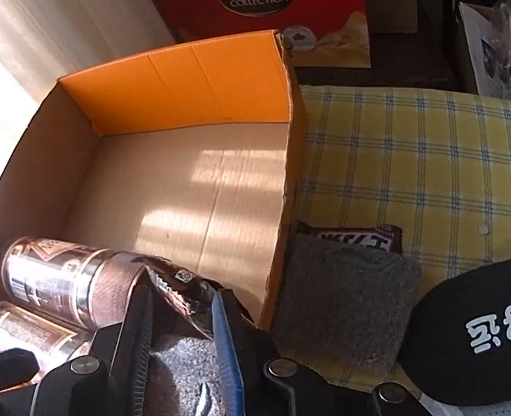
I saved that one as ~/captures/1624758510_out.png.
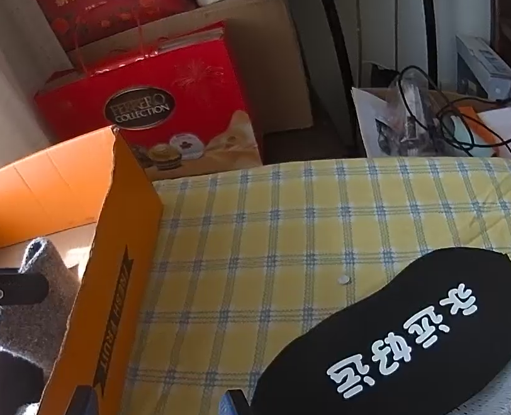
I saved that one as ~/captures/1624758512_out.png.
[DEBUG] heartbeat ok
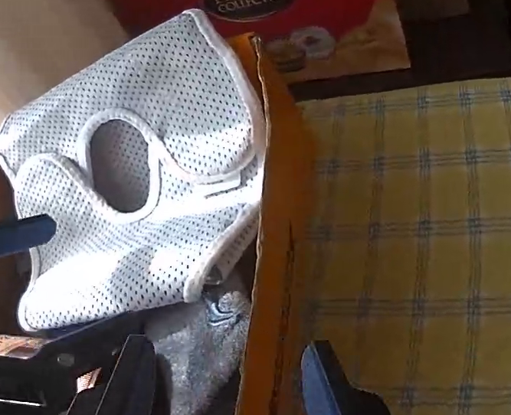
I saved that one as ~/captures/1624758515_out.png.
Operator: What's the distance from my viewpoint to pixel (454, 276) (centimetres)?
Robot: Pixel (454, 276) sits about 23.0 centimeters away.
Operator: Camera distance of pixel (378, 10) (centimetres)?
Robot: Roughly 50.1 centimeters.
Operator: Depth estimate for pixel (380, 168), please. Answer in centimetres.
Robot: I'd estimate 28.4 centimeters.
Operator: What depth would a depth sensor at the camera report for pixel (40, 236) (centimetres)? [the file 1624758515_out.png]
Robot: Around 23.4 centimeters.
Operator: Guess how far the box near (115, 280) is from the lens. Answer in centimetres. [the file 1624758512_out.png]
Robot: Maybe 22.1 centimeters.
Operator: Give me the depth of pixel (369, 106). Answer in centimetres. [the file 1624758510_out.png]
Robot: Maybe 30.6 centimeters.
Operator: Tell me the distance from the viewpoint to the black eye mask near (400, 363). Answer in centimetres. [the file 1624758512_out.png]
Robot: Depth: 17.7 centimeters.
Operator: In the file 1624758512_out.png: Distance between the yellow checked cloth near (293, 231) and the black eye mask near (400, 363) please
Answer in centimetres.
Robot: Approximately 14.6 centimeters.
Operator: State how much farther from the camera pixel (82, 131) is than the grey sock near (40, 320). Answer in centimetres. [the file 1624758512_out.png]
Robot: Roughly 40.1 centimeters farther from the camera.
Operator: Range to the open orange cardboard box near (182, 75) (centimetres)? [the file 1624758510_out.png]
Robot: It's 29.1 centimeters away.
